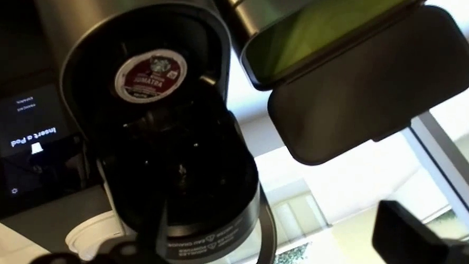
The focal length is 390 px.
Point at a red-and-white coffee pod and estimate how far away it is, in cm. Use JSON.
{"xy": [150, 77], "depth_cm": 26.5}
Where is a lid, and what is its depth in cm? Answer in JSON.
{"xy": [194, 186], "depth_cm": 28.6}
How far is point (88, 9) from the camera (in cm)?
21.8
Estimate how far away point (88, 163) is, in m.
0.310
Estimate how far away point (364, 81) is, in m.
0.465
